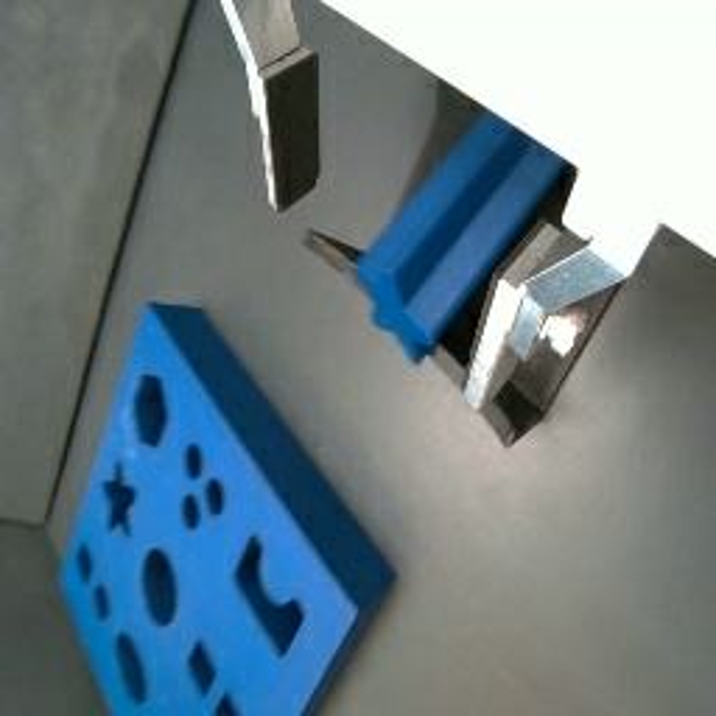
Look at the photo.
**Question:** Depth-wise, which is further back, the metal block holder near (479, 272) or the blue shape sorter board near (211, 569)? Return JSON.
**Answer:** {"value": "blue shape sorter board"}

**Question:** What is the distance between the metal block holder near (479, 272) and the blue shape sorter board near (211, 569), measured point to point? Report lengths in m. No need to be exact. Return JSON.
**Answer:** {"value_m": 0.22}

